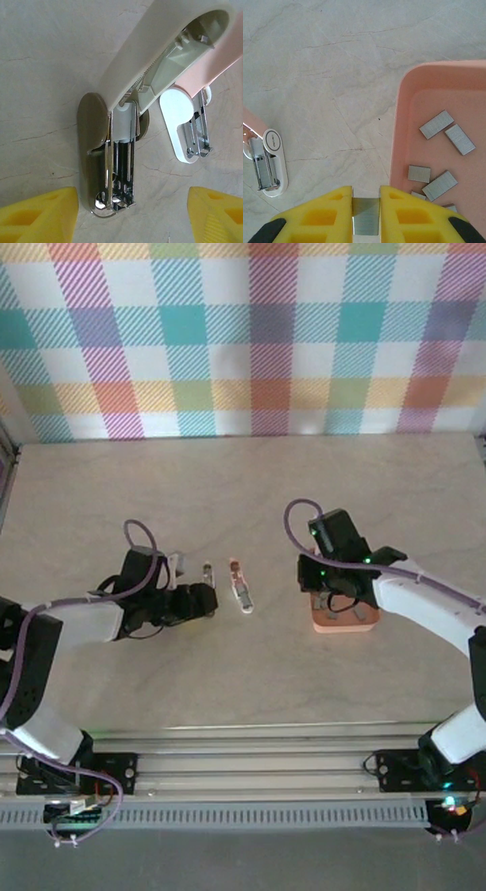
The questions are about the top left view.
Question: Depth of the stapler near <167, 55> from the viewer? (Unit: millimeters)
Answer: 74 millimeters

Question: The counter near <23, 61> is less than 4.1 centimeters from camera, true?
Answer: no

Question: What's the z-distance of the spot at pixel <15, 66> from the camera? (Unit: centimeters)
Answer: 8.6 centimeters

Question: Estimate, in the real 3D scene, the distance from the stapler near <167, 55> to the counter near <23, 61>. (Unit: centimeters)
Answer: 6.1 centimeters

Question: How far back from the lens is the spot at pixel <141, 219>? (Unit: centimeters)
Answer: 13.2 centimeters

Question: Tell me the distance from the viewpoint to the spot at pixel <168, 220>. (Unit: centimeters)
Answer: 15.0 centimeters

